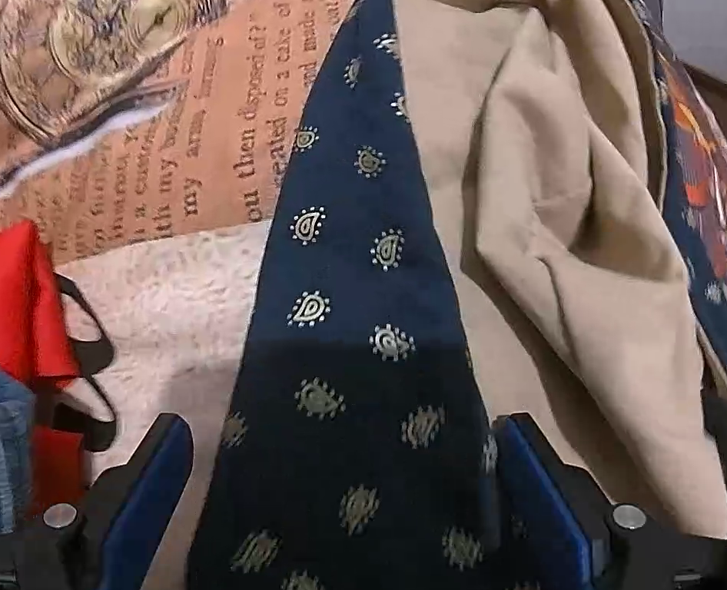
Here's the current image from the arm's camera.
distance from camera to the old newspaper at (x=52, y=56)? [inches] 6.7 inches
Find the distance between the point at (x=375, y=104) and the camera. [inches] 4.8 inches
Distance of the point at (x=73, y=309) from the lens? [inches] 6.3 inches
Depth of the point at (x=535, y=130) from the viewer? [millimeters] 127 millimeters
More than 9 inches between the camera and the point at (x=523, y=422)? no
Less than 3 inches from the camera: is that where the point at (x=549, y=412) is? no
